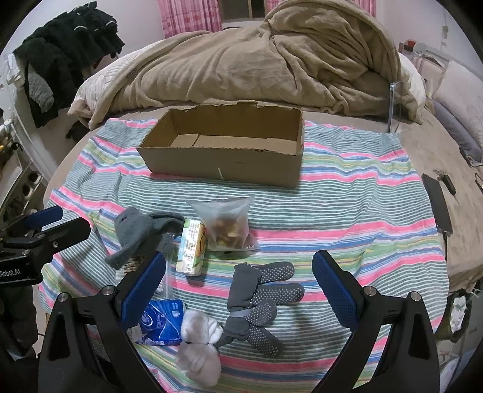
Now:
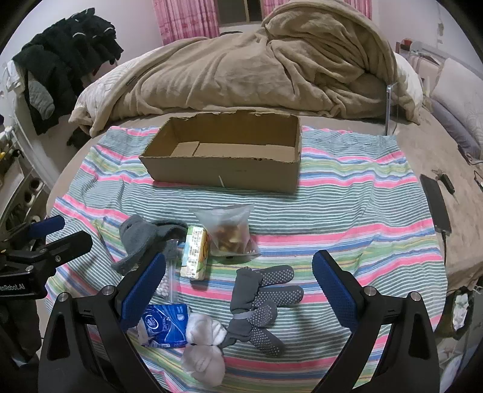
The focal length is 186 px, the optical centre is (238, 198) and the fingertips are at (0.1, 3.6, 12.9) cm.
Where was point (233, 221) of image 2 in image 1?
[232, 215]
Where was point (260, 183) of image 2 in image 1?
[260, 177]
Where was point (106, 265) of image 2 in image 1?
[100, 258]
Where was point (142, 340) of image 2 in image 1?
[135, 336]
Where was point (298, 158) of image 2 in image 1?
[300, 150]
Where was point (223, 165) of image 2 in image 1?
[223, 156]
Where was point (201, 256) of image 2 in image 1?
[198, 251]
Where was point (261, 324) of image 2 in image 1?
[260, 323]
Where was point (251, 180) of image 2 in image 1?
[252, 173]
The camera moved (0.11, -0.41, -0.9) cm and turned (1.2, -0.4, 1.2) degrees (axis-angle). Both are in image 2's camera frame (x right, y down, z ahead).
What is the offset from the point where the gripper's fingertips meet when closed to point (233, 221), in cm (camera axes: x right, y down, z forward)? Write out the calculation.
In image 1: (232, 215)
Lens distortion: small
Corrected for the turn = (232, 215) rotated by (-1.2, 0.4, -1.2) degrees = (234, 219)
Disparity in y = 219 - 221 = -2 px, too small to triangulate
Depth by eye ≈ 20.9 cm
Right of the camera = (x - centre x) · depth / focal length = (233 - 238) · 20.9 / 186 = -0.6 cm
Down from the camera = (y - centre y) · depth / focal length = (221 - 198) · 20.9 / 186 = 2.6 cm
From the fingertips = (right, down, depth) - fingertips = (-0.6, 2.6, 20.9) - (0.1, 3.6, 12.9) = (-0.7, -1.0, 8.0) cm
Between the fingers? no
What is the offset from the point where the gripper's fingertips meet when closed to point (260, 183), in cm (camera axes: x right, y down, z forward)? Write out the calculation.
In image 1: (260, 177)
Lens distortion: small
Corrected for the turn = (260, 177) rotated by (-1.2, 0.4, -1.2) degrees = (261, 180)
Disparity in y = 180 - 183 = -3 px, too small to triangulate
Depth by eye ≈ 26.3 cm
Right of the camera ≈ 3.0 cm
Down from the camera ≈ -2.0 cm
From the fingertips = (right, down, depth) - fingertips = (3.0, -2.0, 26.3) - (0.1, 3.6, 12.9) = (2.9, -5.6, 13.4) cm
Between the fingers? no
